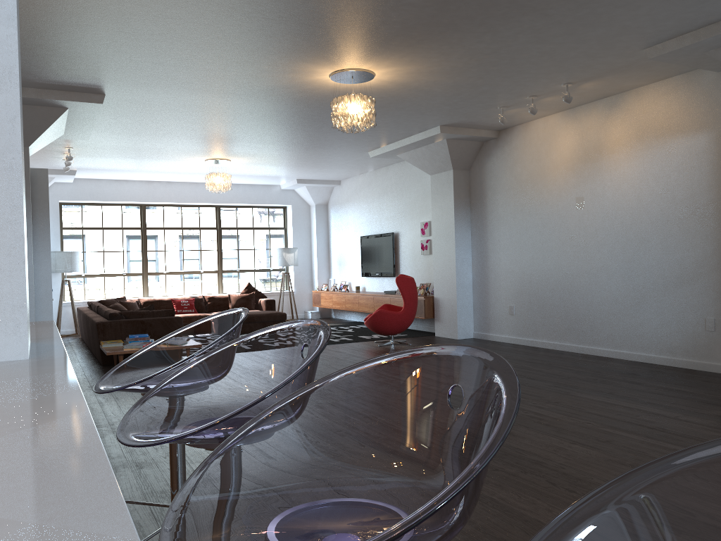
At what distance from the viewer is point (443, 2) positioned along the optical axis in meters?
4.42

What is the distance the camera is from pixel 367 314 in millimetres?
12546

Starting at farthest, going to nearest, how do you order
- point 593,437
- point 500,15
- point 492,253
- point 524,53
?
point 492,253, point 524,53, point 500,15, point 593,437

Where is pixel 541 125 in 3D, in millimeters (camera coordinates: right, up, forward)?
(2344, 1878, 8102)

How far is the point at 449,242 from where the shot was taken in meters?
9.46

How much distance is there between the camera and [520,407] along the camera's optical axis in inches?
193

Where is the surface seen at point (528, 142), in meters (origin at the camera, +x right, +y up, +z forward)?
(2.24, 1.70, 8.32)

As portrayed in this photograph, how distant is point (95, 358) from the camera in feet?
27.9

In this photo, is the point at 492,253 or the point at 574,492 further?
the point at 492,253

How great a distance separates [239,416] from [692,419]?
4.13 m

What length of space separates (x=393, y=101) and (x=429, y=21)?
7.59 ft

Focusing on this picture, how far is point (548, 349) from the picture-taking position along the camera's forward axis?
8.06m

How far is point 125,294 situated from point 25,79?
7410 millimetres

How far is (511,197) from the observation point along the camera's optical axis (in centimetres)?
865

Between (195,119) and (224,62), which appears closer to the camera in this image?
(224,62)

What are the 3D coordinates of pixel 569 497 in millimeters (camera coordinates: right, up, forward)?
(1009, -1094, 3009)

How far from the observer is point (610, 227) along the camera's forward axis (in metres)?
7.17

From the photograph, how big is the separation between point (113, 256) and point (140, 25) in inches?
345

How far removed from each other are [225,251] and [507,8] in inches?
397

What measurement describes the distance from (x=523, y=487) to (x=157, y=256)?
11.1 m

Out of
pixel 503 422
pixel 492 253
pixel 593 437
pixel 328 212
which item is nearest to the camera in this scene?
pixel 503 422

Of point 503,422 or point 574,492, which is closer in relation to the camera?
point 503,422

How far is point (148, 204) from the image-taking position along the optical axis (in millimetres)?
12885
